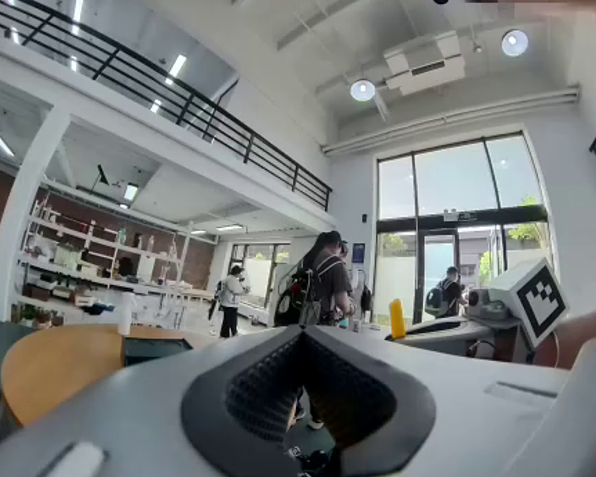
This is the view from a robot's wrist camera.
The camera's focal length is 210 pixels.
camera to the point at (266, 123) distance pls 3860 mm
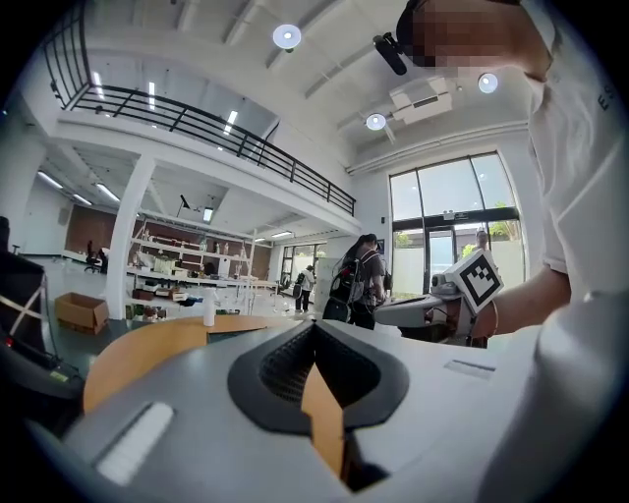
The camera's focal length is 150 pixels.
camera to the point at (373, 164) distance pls 4125 mm
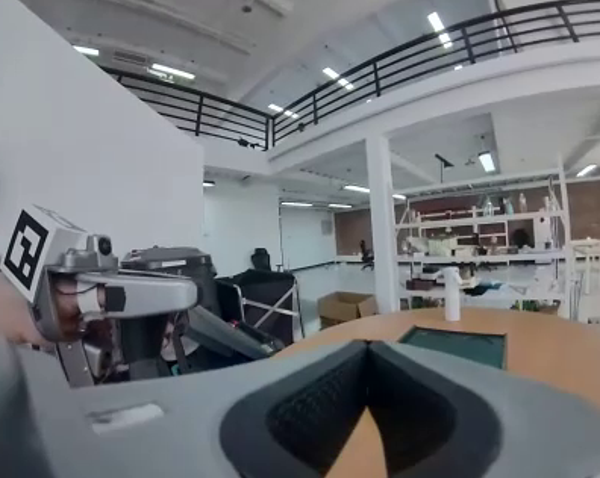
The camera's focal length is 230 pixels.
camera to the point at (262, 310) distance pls 1565 mm
